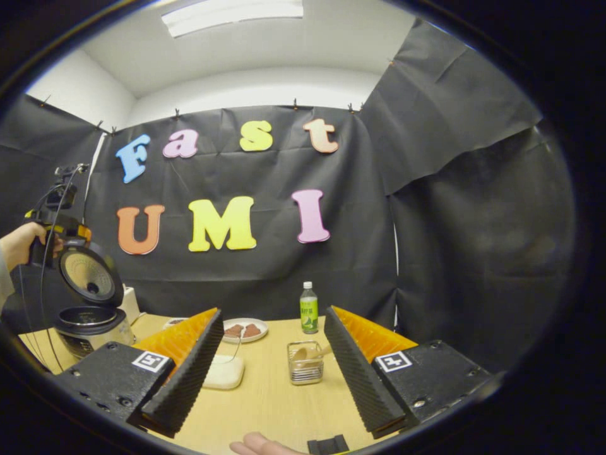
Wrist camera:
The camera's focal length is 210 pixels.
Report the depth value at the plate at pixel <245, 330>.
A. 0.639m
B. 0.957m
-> A
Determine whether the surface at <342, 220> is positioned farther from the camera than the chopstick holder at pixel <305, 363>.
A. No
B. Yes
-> B
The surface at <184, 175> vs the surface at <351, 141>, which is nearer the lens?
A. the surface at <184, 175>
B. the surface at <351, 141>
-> A
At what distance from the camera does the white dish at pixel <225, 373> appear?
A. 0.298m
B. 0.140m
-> A
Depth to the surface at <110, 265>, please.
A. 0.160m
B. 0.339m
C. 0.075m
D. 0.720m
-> B
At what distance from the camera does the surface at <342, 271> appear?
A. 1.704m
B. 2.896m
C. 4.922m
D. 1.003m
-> D
